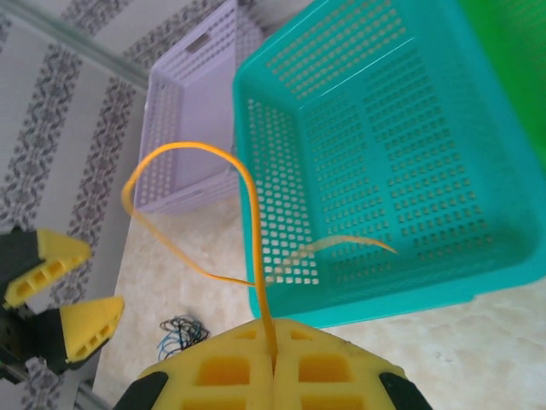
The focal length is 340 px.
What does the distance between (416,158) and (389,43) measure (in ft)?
0.520

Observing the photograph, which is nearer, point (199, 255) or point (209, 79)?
point (199, 255)

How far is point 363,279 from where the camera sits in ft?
1.239

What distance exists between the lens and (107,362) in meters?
0.679

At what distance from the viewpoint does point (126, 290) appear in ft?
2.307

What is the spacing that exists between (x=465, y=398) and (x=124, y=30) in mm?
845

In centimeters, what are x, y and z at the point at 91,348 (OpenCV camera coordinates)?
(-16.7, 12.9, 30.6)

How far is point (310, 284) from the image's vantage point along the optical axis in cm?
38.9

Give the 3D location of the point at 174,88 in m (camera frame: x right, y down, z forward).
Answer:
(-0.217, -0.264, 0.734)

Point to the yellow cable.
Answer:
(186, 145)

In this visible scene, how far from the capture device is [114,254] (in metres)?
0.802

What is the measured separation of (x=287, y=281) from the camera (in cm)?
37.0

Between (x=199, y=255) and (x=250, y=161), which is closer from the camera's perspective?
(x=250, y=161)

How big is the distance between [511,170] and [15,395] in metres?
0.874

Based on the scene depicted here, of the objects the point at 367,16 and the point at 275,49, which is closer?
the point at 367,16

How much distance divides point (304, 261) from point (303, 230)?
41 millimetres

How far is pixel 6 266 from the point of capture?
0.229 metres

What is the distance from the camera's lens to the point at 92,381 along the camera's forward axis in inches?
28.18
